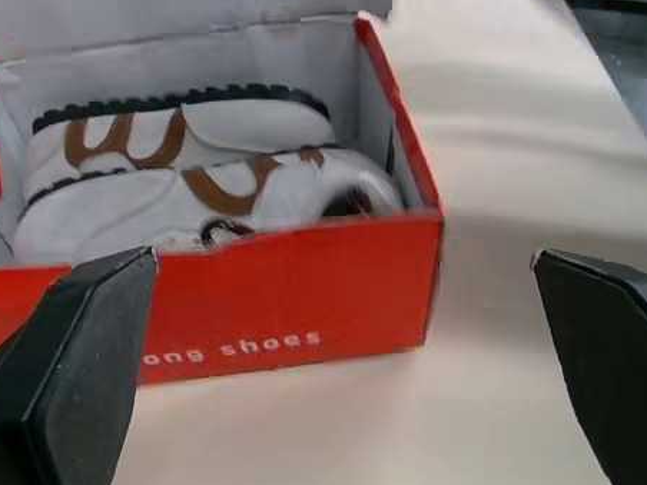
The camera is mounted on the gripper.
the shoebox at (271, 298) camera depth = 20.8 centimeters
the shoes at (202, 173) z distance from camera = 24.8 centimeters
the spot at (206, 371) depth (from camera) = 23.8 centimeters
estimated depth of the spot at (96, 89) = 29.4 centimeters
